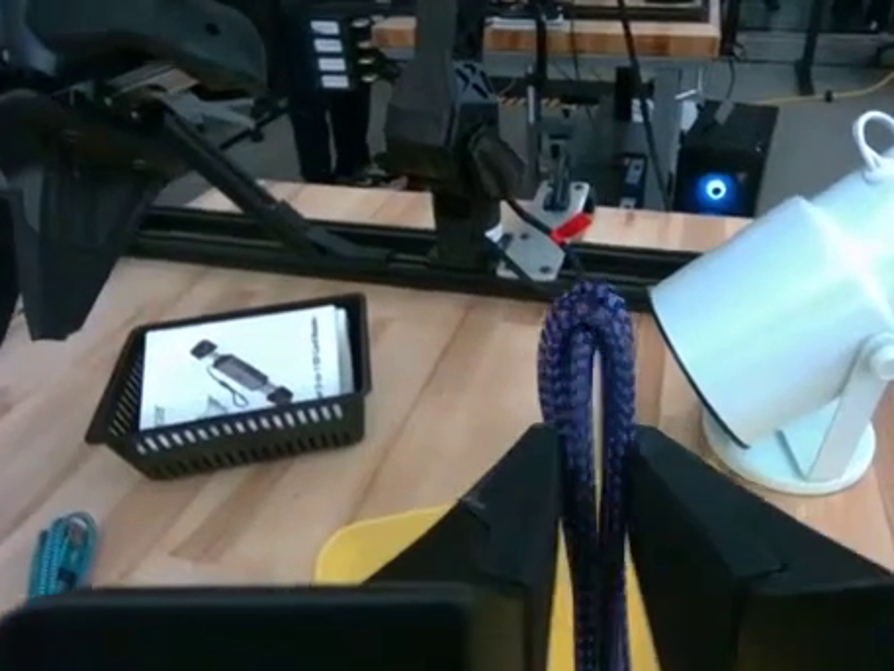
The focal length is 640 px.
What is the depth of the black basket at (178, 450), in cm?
35.8
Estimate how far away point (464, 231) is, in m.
0.52
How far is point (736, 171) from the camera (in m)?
1.77
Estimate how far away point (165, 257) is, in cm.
60.2
